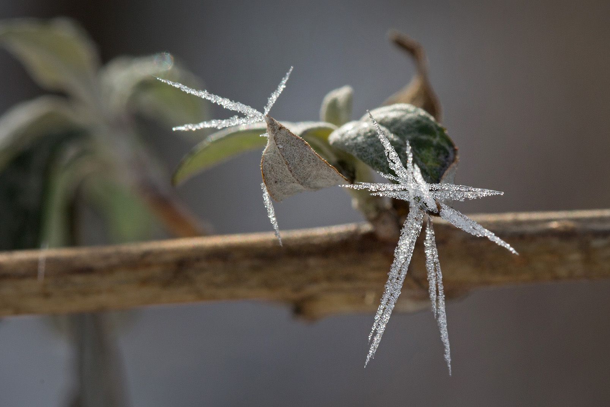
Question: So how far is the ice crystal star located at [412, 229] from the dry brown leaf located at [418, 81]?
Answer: 1.1 in

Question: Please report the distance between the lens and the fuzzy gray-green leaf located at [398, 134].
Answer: 2.4 in

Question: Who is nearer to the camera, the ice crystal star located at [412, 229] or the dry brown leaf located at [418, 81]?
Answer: the ice crystal star

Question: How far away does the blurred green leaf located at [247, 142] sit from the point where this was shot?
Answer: 2.8 in

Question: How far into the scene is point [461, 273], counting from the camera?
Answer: 2.8 in

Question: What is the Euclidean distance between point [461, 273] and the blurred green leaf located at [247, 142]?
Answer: 1.0 in

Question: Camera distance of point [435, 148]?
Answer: 2.3 in

